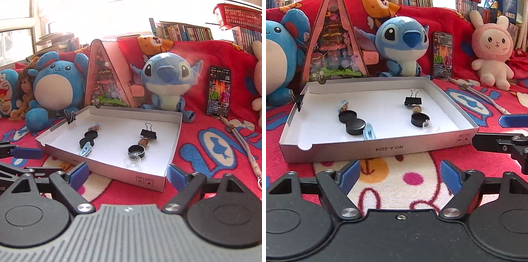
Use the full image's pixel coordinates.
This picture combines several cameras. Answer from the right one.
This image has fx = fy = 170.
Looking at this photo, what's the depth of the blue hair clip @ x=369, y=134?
26.3 cm.
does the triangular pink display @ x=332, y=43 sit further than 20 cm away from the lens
Yes.
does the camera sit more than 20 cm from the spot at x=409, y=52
Yes.
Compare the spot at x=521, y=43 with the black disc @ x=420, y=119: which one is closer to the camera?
The black disc @ x=420, y=119.
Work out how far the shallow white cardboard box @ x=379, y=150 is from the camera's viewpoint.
22.8 cm.
